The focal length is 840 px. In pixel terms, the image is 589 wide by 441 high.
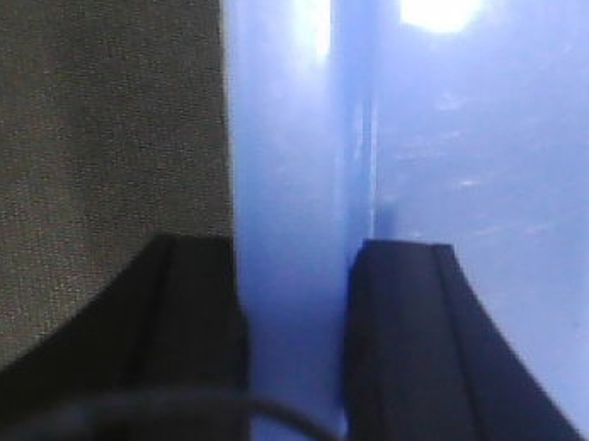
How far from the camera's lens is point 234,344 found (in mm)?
94

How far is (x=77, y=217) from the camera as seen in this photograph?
0.292 metres

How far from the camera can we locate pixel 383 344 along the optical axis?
0.297 ft

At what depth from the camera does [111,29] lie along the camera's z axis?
285mm

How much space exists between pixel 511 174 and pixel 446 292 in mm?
58

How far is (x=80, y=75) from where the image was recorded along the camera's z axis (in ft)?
0.941

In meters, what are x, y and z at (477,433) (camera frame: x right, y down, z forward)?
(0.016, 0.019, 0.078)

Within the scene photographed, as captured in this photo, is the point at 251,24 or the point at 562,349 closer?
the point at 251,24

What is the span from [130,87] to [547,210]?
0.560 ft

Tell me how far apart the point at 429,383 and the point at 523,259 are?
0.083 m

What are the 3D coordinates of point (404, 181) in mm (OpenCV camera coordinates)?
(20, -7, 154)

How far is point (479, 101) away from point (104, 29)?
174 mm

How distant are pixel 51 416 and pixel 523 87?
0.340 ft

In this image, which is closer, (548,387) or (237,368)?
(237,368)

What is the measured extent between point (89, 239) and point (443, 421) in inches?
9.02

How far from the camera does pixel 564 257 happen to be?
161 mm

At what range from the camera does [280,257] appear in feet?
0.345

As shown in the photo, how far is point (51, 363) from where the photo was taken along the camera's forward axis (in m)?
0.082

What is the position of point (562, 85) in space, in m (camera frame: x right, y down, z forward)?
(0.047, -0.024, 0.147)

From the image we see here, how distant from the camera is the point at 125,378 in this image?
0.081 meters
